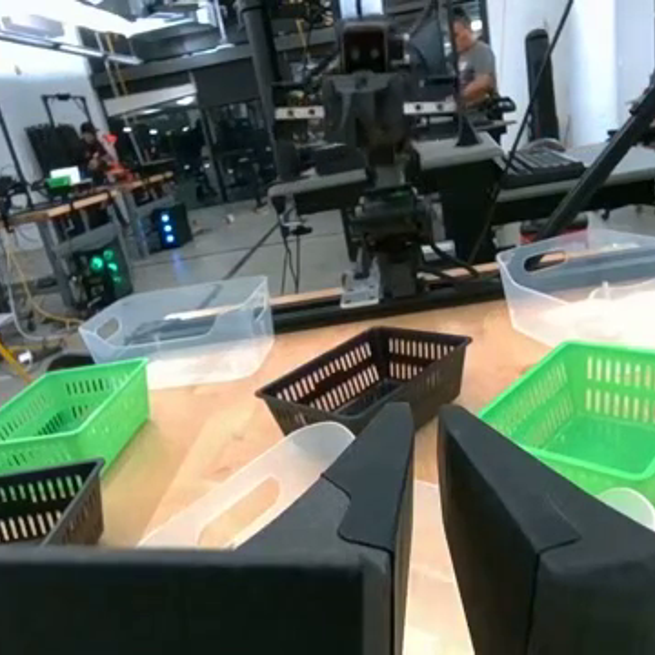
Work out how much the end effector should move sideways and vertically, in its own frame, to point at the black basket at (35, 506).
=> left by 24.3 centimetres, down by 19.6 centimetres
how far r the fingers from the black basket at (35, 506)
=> 39.5 centimetres
